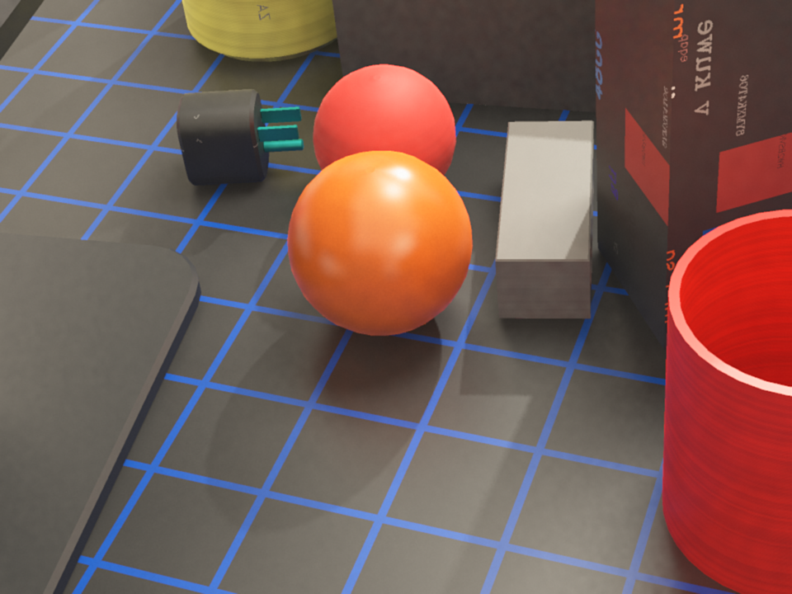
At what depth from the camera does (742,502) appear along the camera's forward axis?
44.3 cm

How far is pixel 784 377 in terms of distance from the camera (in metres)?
0.506

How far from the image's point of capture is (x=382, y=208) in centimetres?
52.5

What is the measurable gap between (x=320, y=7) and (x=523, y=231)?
19.0cm

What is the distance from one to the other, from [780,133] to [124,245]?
25.7 centimetres

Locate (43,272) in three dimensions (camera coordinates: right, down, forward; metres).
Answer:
(-0.137, -0.009, 0.600)

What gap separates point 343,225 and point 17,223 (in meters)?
0.181

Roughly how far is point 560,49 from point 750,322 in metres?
0.195

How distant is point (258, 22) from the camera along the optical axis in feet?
2.270

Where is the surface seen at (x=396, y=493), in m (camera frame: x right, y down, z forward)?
(0.000, 0.065, 0.513)

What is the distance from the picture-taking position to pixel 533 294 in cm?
56.0

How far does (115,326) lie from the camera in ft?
1.879

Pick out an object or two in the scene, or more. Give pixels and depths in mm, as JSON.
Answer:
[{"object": "plug", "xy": [232, 136], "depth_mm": 623}, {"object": "ball", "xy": [385, 118], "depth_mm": 585}]

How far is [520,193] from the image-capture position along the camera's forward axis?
0.577 meters

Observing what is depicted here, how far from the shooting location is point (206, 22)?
704 millimetres

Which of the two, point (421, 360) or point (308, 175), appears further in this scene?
point (308, 175)

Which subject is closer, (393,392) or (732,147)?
(732,147)

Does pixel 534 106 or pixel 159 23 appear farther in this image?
pixel 159 23
